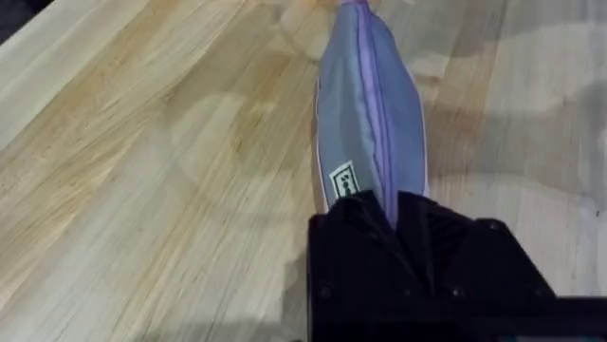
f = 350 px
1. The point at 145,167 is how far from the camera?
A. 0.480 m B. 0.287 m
B. 0.287 m
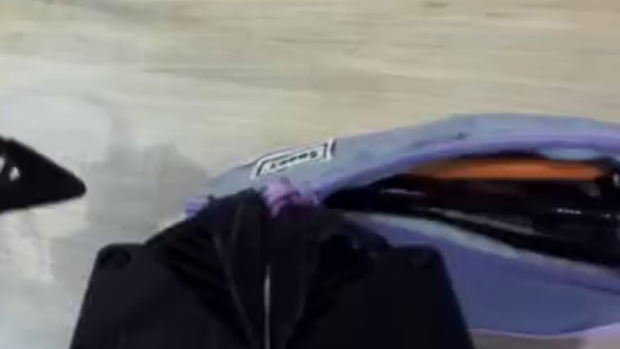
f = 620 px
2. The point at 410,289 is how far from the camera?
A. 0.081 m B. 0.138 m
B. 0.138 m
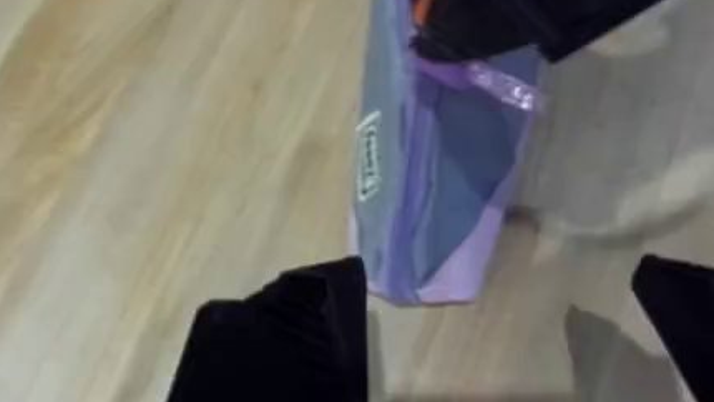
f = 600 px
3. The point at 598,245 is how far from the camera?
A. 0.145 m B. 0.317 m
B. 0.317 m
